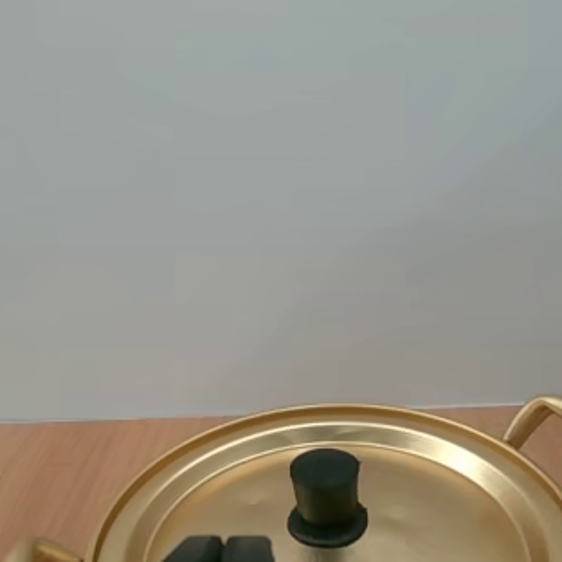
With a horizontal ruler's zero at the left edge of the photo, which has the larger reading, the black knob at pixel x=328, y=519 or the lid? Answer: the lid
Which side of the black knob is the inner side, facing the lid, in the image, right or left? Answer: right
